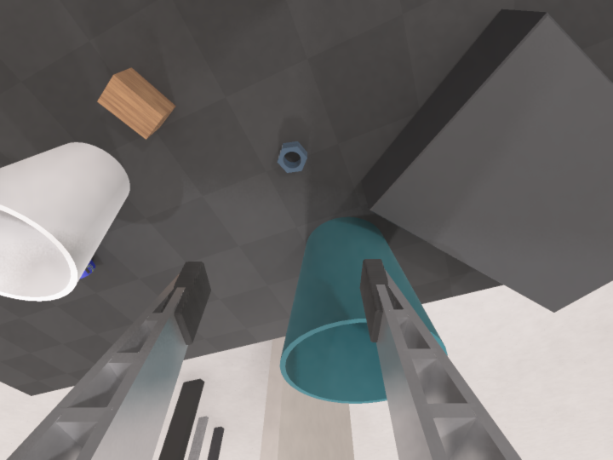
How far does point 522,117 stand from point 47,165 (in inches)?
9.18

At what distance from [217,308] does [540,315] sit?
75.58 inches

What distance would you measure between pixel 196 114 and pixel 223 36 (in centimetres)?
4.4

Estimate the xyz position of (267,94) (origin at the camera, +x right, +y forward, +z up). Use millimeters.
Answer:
(-22, 167, 76)

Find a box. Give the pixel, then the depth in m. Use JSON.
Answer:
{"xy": [511, 163], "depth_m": 0.153}

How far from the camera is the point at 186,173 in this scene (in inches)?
7.79

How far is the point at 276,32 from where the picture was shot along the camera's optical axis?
5.90 inches

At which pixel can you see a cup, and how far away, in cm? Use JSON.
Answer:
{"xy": [335, 302], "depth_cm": 14.7}

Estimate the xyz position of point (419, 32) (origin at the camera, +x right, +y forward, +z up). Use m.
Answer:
(0.056, 0.149, 0.098)

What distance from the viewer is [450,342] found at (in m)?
1.775

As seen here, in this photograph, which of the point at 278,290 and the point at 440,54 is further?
the point at 278,290

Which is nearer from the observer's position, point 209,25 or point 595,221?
point 209,25

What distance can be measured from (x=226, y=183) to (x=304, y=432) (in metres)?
1.143

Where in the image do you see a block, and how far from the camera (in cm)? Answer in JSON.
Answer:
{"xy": [136, 102], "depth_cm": 15.3}

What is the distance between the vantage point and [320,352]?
0.202m

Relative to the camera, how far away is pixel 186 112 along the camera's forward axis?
0.570 ft

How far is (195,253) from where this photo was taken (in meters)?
0.242

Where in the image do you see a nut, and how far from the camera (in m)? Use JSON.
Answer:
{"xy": [290, 164], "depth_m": 0.189}

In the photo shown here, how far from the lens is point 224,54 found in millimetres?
156

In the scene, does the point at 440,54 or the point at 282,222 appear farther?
the point at 282,222

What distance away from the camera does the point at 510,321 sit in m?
1.643
